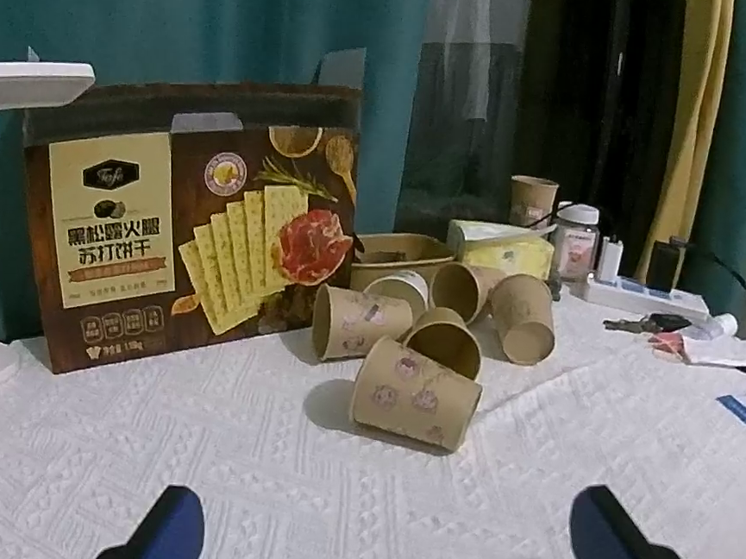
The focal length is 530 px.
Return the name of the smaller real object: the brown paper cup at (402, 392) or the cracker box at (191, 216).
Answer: brown paper cup
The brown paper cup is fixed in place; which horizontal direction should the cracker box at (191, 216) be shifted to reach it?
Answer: right
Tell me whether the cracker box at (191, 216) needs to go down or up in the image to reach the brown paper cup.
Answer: down
